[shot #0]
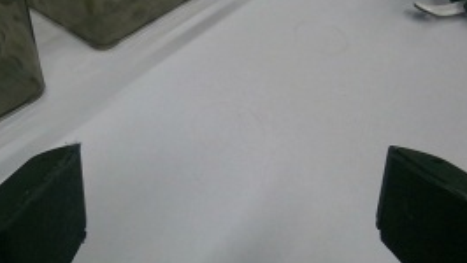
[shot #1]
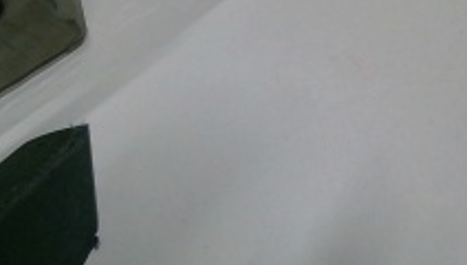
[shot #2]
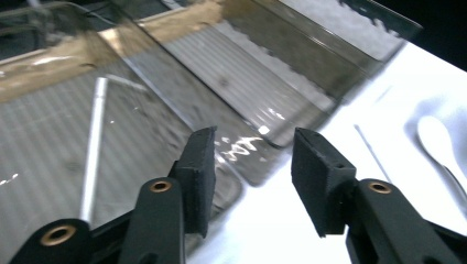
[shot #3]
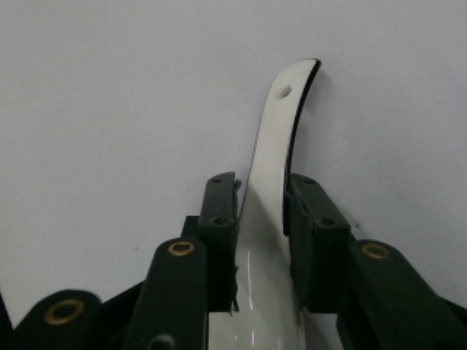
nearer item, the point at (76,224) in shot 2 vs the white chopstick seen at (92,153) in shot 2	The point at (76,224) in shot 2.
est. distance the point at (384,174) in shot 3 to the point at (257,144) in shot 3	1.8 inches.
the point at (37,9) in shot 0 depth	9.5 inches.
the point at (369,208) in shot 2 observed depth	2.4 inches.
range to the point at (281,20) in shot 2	11.8 inches.
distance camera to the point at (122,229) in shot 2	2.5 inches.
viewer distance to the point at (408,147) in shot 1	7.3 inches.
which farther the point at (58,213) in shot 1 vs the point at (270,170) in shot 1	The point at (270,170) in shot 1.
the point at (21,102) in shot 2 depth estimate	9.8 inches.
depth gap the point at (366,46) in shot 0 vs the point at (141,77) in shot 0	2.5 inches.
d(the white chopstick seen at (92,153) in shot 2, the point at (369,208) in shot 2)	9.4 inches.
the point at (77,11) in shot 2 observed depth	9.4 inches.
